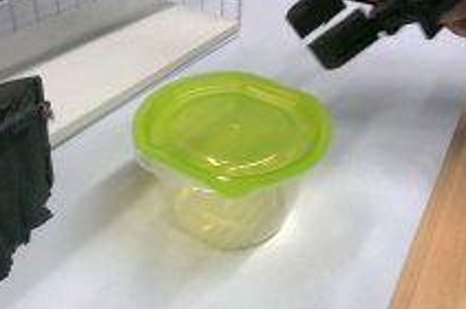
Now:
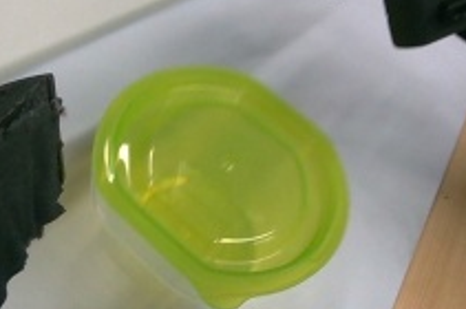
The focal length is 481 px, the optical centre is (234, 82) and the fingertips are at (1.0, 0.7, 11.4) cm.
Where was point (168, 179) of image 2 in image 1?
[191, 144]
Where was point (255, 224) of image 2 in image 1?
[262, 153]
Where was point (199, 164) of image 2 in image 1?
[213, 130]
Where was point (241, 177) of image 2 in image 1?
[246, 131]
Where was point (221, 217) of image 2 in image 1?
[234, 154]
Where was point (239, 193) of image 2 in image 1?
[246, 140]
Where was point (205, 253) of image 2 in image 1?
[223, 171]
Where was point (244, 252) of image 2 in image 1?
[256, 168]
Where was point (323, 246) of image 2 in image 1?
[314, 150]
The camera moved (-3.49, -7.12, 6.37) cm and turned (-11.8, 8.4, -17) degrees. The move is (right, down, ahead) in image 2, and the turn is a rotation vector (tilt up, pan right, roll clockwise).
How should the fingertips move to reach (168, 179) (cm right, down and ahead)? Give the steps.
In image 1: (191, 144)
Lens distortion: small
Corrected for the turn = (191, 144) rotated by (11.8, -8.4, 17) degrees = (117, 20)
Shift in y = 20 − 179 = -159 px
Pixels from centre = 20 − 82 = -62 px
Depth = (focal length × move down − pixels from centre × move ahead) / shift = (481 × (-7.12) − (-62) × 6.37) / (-159) = (-3424.72 − (-394.94)) / (-159) = -3029.78 / (-159) = 19.1 cm
Right of the camera = (x − centre x) × depth / focal length = (168 − 234) × 19.1 / 481 = -2.6 cm
Down from the camera = (y − centre y) × depth / focal length = (179 − 82) × 19.1 / 481 = 3.9 cm
From the fingertips = (right, down, depth) − fingertips = (-2.6, 3.9, 19.1) − (1.0, 0.7, 11.4) = (-3.6, 3.2, 7.7) cm
Between the fingers? no
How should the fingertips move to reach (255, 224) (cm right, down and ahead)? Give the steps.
In image 1: (262, 153)
Lens distortion: small
Corrected for the turn = (262, 153) rotated by (11.8, -8.4, 17) degrees = (185, 49)
Shift in y = 49 − 224 = -175 px
Pixels from centre = 49 − 82 = -33 px
Depth = (focal length × move down − pixels from centre × move ahead) / shift = (481 × (-7.12) − (-33) × 6.37) / (-175) = (-3424.72 − (-210.21)) / (-175) = -3214.51 / (-175) = 18.4 cm
Right of the camera = (x − centre x) × depth / focal length = (255 − 234) × 18.4 / 481 = 0.8 cm
Down from the camera = (y − centre y) × depth / focal length = (224 − 82) × 18.4 / 481 = 5.4 cm
From the fingertips = (right, down, depth) − fingertips = (0.8, 5.4, 18.4) − (1.0, 0.7, 11.4) = (-0.2, 4.7, 7.0) cm
Between the fingers? no
